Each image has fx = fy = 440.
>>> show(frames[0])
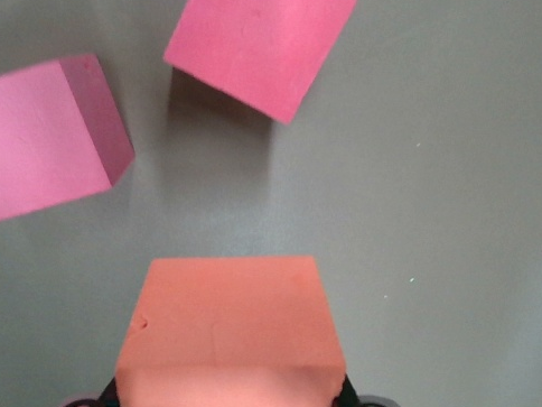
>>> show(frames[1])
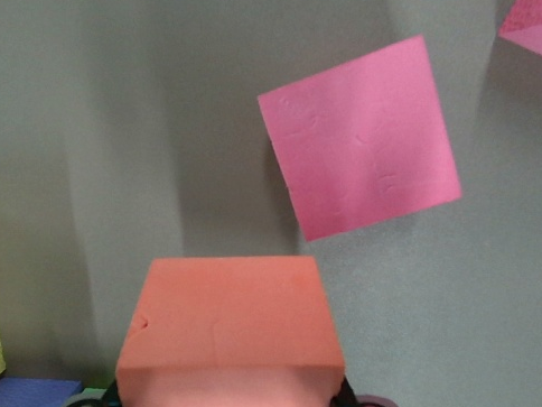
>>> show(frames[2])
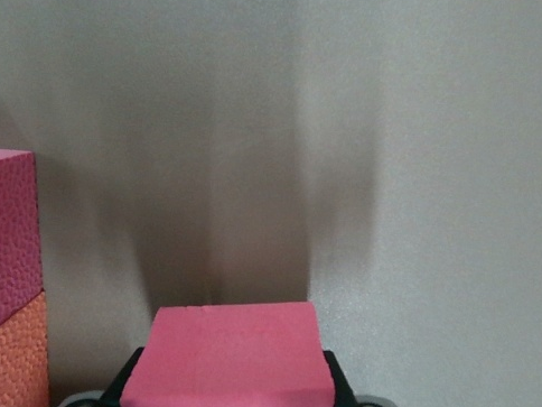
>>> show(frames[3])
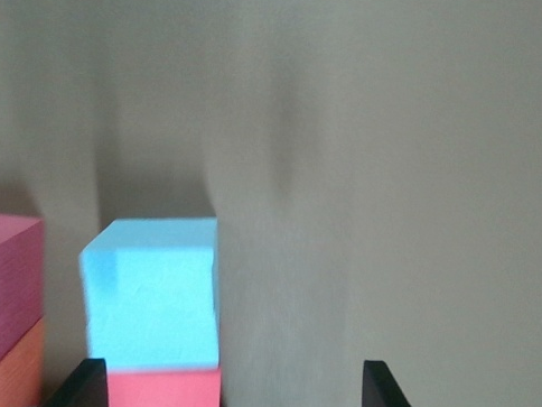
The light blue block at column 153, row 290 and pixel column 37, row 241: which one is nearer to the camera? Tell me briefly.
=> It's the light blue block at column 153, row 290.
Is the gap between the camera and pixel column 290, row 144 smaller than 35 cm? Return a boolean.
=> true
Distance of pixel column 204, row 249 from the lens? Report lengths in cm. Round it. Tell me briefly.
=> I'd estimate 19 cm.
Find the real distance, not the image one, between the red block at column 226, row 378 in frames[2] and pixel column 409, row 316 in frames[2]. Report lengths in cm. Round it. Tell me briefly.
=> Around 10 cm, point to point.
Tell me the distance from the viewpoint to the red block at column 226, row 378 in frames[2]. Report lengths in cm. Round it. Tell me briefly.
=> Depth: 12 cm.
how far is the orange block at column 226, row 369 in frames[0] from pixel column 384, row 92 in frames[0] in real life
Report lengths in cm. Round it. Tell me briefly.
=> Roughly 20 cm in a straight line.
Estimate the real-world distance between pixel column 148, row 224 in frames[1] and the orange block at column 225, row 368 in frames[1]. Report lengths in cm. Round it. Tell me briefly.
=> Roughly 15 cm in a straight line.
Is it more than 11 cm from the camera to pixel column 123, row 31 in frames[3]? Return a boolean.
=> true
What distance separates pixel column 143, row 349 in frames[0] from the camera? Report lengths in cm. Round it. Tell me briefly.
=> 12 cm.
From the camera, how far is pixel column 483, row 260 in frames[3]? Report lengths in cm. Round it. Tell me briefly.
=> Depth: 27 cm.
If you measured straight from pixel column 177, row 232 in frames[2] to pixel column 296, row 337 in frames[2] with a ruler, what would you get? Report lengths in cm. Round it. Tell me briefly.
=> Just about 7 cm.
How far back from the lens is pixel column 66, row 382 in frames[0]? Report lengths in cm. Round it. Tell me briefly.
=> Maybe 31 cm.
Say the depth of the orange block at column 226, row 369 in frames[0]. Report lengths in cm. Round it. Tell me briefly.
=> About 11 cm.
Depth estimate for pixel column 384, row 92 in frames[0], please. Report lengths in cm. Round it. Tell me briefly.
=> Roughly 26 cm from the viewpoint.
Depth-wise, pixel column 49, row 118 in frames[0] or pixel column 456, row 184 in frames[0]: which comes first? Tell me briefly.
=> pixel column 49, row 118 in frames[0]
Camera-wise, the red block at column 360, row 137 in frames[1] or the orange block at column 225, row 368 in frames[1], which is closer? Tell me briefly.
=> The orange block is in front.
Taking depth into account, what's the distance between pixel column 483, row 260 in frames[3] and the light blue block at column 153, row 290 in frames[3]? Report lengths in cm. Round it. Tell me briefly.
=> Roughly 20 cm.
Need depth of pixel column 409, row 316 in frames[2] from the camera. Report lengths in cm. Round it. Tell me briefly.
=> The camera is 18 cm from pixel column 409, row 316 in frames[2].
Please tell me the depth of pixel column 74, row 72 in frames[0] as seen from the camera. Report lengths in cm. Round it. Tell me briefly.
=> Maybe 19 cm.
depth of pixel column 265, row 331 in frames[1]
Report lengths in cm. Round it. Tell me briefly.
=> The depth is 12 cm.
